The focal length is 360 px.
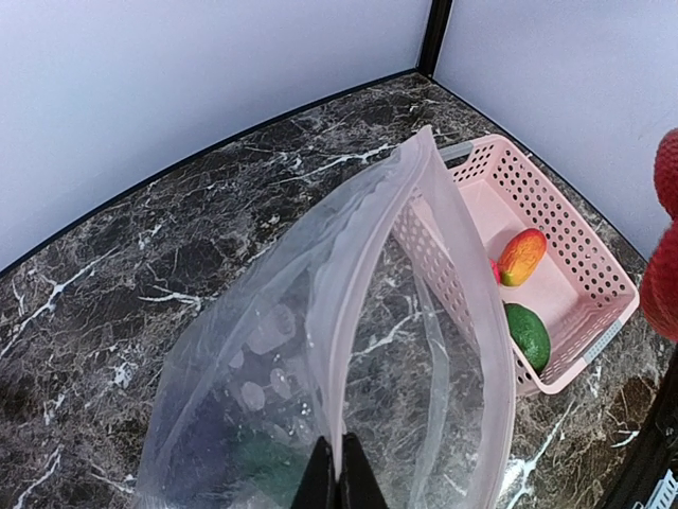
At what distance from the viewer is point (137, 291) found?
1.291 ft

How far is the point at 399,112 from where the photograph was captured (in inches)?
23.42

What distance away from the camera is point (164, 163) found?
516 millimetres

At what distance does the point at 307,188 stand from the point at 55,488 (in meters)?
0.493

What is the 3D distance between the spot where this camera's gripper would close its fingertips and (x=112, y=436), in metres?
0.340

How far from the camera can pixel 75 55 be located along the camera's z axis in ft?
1.020

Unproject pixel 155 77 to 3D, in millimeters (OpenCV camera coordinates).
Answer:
(-234, -238, 408)

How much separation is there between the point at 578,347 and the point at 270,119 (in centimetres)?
56.8

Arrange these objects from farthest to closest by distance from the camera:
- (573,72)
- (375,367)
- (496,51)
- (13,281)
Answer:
(496,51) > (573,72) > (13,281) > (375,367)

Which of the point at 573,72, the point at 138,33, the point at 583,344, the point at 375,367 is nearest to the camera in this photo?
the point at 375,367

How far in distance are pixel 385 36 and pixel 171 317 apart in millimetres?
609

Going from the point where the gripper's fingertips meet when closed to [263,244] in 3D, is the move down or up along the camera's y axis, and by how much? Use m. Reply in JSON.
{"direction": "up", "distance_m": 0.068}

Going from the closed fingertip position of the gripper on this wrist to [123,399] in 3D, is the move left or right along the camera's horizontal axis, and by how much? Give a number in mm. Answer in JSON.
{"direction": "left", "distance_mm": 223}

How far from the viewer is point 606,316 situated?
0.345 meters

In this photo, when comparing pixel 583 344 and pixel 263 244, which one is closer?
pixel 583 344

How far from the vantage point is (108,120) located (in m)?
0.402

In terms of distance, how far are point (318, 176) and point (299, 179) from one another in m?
0.027

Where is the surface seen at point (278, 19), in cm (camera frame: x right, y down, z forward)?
(-7.7, -34.9, 45.7)

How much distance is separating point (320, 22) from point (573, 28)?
42.6cm

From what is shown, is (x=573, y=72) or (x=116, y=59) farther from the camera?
(x=573, y=72)

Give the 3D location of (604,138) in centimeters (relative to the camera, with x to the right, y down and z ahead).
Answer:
(47.7, -20.4, 48.5)

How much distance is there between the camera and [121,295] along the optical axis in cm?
38.9

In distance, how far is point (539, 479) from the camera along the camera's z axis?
0.295 meters

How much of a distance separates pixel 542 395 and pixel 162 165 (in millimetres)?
610

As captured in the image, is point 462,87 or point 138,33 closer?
point 138,33

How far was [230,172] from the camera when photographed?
1.635 ft

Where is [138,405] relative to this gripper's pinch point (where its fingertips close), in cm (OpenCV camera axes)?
(-20.4, 10.3, 23.2)
